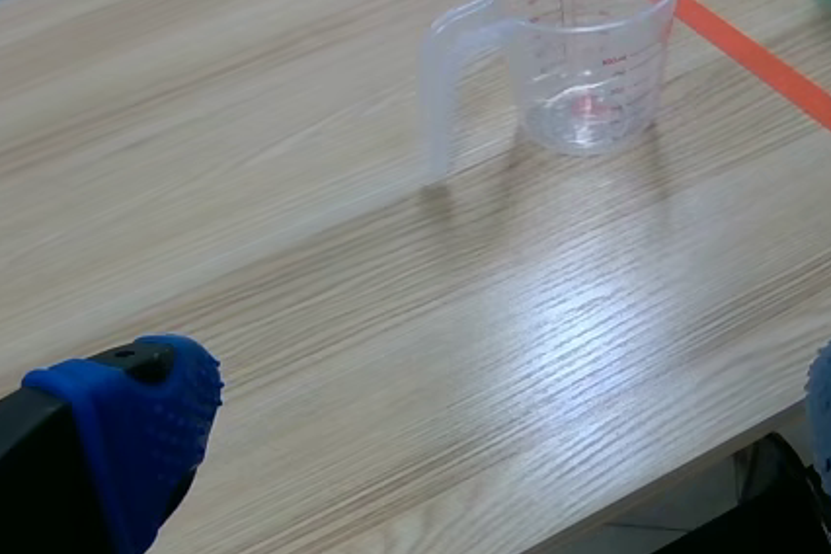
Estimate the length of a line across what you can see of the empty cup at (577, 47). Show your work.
Physical size ≈ 11.6 cm
Endpoints: (422, 47), (668, 47)
Size in pixels = 668 - 422 = 246 px
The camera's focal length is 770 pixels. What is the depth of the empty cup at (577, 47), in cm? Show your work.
Depth = focal length × physical size / size in pixels = 770 × 11.6 / 246 = 36.3 cm
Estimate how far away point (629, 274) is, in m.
0.357
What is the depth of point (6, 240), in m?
0.429
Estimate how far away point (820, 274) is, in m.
0.343
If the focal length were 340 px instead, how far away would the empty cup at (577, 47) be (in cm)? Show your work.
Depth = focal length × physical size / size in pixels = 340 × 11.6 / 246 = 16.0 cm
